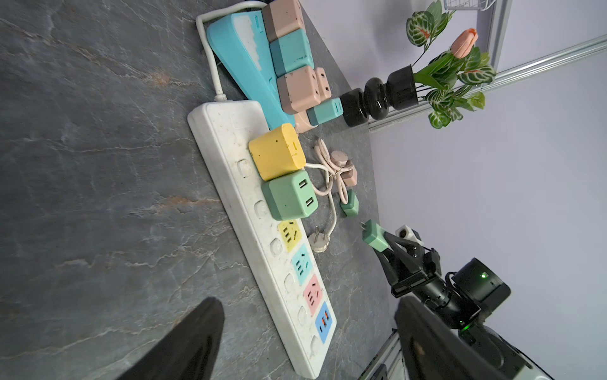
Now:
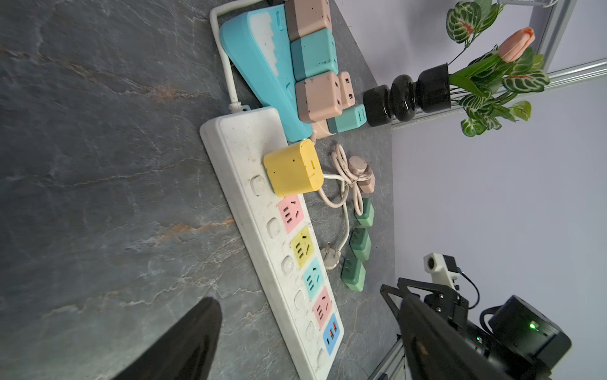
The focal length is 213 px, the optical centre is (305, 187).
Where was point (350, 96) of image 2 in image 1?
[326, 89]
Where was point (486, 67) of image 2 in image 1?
[443, 65]
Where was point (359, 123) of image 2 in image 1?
[337, 114]
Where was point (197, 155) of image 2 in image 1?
[190, 136]
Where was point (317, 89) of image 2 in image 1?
[296, 82]
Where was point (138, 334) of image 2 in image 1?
[143, 294]
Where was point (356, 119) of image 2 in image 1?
[334, 110]
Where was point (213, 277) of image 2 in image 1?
[211, 249]
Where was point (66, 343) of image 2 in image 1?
[77, 294]
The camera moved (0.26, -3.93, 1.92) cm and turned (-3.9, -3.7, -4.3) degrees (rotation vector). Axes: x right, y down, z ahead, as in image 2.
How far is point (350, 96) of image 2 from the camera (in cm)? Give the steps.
In image 1: (326, 89)
Lens distortion: small, but non-square pixels can throw off triangulation
Depth by eye ≈ 27.8 cm
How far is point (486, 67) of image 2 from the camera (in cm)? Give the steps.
In image 1: (443, 65)
Lens distortion: small, but non-square pixels can throw off triangulation
Depth by eye ≈ 37.7 cm
